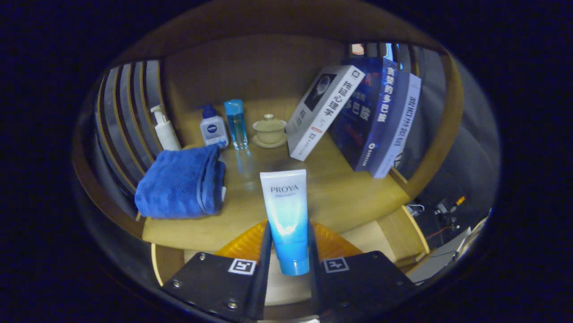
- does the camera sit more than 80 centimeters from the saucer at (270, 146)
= no
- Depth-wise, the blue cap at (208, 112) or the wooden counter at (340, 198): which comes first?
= wooden counter
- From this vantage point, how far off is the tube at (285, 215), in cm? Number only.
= 12.6
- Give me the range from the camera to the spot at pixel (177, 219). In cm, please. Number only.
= 18.0
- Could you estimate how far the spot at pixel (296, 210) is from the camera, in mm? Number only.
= 127
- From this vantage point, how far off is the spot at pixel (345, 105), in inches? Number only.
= 11.4
